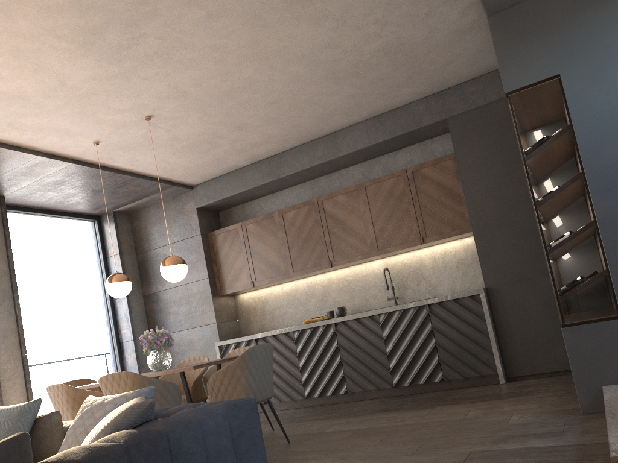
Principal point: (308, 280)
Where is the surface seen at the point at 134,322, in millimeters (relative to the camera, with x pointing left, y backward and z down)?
(2385, -7301, 583)

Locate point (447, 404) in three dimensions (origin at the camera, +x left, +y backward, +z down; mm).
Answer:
(-1221, -4699, 1094)

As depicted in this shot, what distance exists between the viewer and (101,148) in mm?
5354

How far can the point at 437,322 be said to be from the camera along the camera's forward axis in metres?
5.51

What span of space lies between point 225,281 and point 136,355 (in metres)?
1.58

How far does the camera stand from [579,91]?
11.3 ft

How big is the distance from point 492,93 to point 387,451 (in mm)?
3763

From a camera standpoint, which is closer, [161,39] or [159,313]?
[161,39]

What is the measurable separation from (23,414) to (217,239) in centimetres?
428

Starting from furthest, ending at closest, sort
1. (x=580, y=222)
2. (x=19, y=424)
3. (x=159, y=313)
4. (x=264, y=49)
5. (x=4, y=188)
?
(x=159, y=313), (x=4, y=188), (x=264, y=49), (x=580, y=222), (x=19, y=424)

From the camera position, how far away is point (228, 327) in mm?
7138

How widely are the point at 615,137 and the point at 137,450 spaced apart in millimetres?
3277

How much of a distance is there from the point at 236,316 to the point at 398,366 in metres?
2.59

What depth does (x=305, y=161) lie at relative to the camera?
20.7ft

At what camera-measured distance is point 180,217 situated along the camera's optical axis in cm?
721

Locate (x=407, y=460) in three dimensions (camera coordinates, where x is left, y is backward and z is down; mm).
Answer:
(-579, -3145, 1067)

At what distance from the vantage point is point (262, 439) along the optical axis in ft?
8.97

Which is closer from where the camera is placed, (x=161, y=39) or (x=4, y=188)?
(x=161, y=39)

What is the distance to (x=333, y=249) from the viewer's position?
6.30 metres

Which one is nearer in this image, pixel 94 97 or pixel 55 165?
pixel 94 97

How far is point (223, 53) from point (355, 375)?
3571 millimetres

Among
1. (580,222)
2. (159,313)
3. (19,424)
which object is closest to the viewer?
(19,424)

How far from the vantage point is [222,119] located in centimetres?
521
